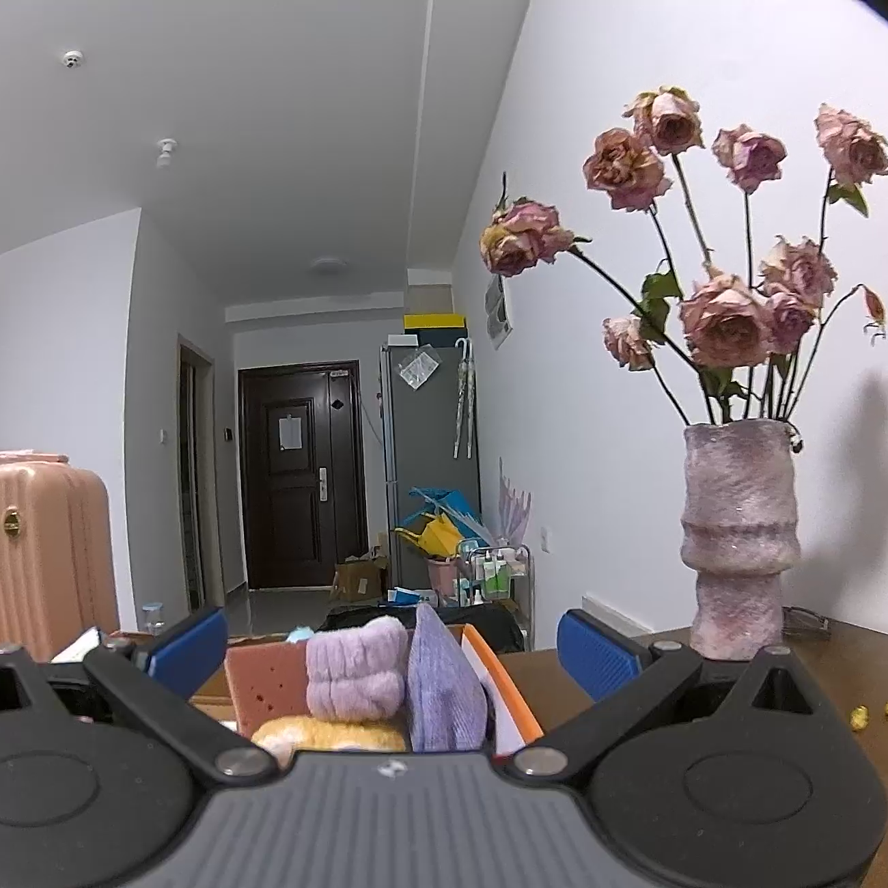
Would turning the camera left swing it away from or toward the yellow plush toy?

Toward

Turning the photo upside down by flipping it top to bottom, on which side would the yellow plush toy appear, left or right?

Left

